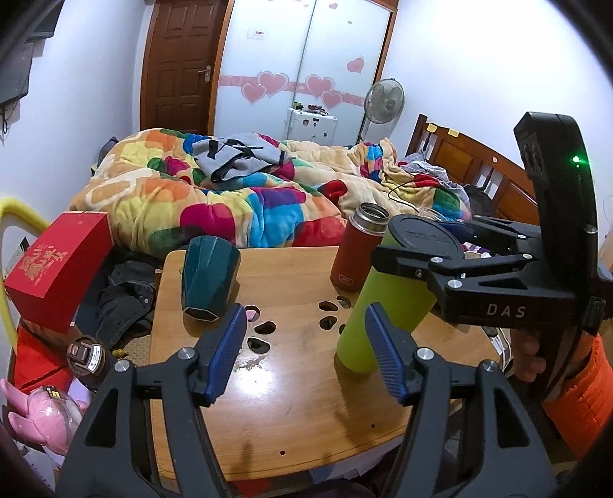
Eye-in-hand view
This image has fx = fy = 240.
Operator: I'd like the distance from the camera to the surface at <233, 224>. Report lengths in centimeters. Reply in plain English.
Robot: The depth is 53.8 cm.
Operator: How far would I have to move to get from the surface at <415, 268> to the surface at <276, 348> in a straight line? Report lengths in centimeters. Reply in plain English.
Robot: About 19.5 cm.
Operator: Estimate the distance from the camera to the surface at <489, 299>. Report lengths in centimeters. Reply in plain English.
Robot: The camera is 8.0 cm from the surface at <489, 299>.
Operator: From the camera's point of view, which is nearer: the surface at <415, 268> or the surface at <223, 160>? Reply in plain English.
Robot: The surface at <415, 268>, it seems.
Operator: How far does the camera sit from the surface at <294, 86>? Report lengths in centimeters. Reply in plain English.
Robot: Looks like 178.8 cm.
